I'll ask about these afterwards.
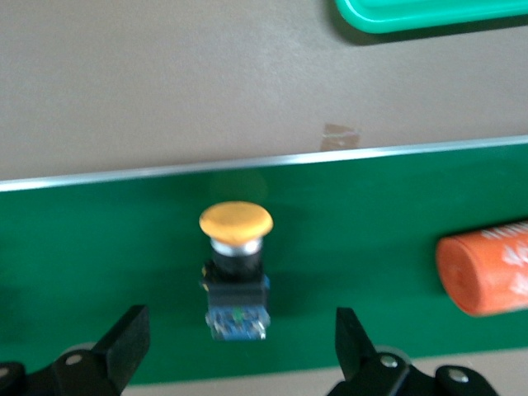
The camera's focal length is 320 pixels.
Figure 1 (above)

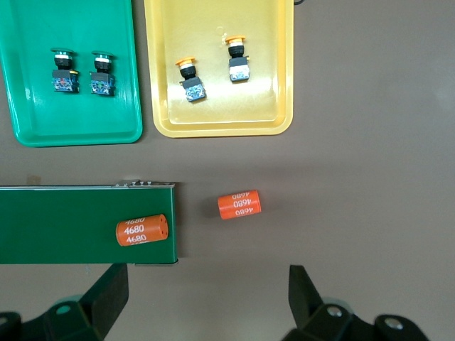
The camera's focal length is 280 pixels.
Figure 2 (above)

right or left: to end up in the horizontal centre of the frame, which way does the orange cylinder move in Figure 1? Left
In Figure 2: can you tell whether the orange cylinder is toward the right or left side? Left
